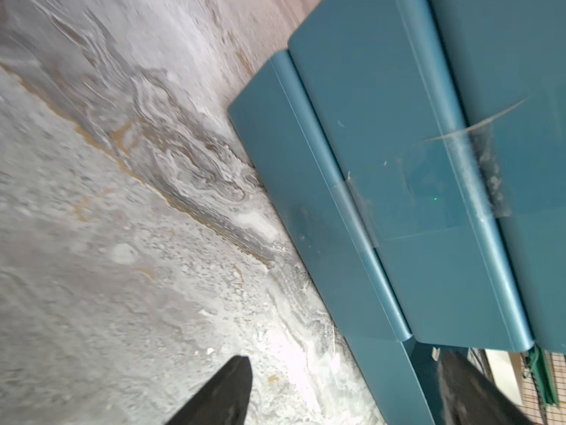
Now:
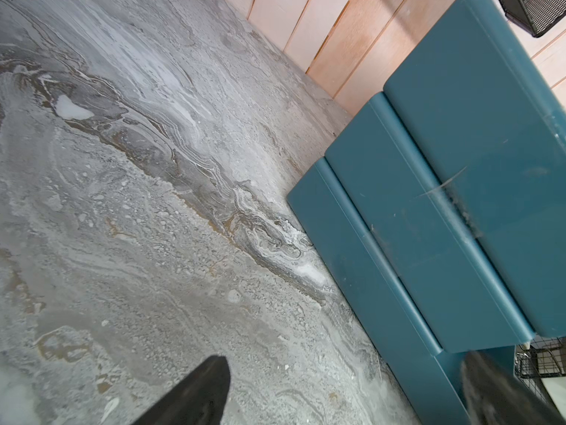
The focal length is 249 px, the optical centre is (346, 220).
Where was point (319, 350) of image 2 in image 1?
[260, 325]
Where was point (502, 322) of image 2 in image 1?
[500, 325]
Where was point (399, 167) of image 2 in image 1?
[408, 87]
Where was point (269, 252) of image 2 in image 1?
[193, 190]
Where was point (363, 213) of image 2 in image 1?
[339, 153]
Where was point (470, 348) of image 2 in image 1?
[446, 343]
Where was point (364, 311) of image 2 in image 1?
[324, 279]
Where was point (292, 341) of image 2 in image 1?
[222, 316]
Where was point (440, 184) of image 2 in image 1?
[467, 127]
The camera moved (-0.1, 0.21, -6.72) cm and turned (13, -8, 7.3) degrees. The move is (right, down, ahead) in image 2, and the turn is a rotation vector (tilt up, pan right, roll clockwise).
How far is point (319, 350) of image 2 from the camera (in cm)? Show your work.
In image 1: (260, 325)
Lens distortion: small, but non-square pixels can throw off triangulation
Depth by eye ≈ 23.0 cm
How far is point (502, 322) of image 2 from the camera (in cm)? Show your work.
In image 1: (500, 325)
Lens distortion: small, but non-square pixels can throw off triangulation
Depth by eye ≈ 17.6 cm
